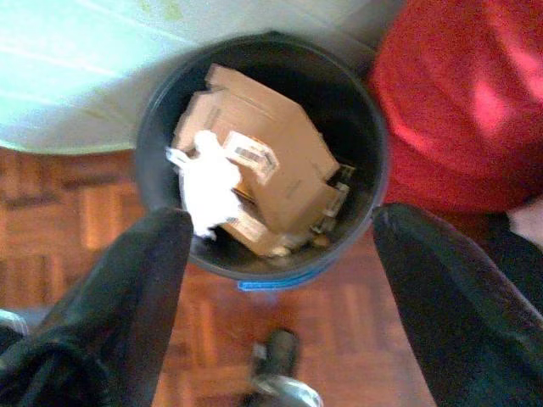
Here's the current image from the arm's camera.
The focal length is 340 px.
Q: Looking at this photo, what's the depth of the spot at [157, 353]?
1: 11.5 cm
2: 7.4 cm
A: 2
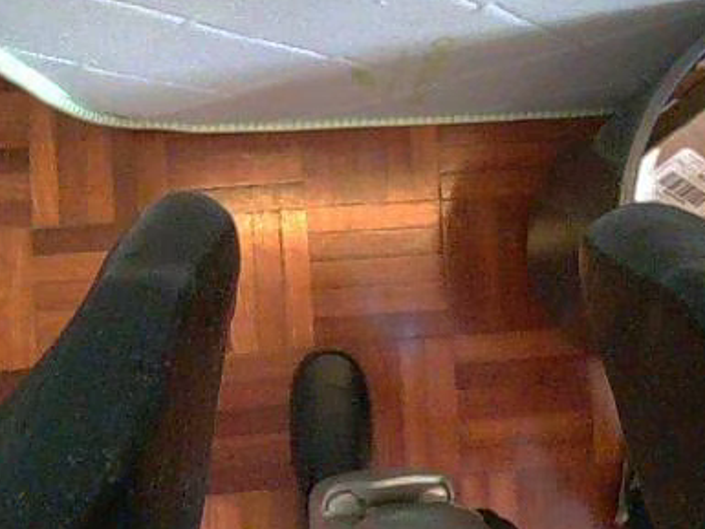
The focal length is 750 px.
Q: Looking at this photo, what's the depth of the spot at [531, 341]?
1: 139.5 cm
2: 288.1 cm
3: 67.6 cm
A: 3
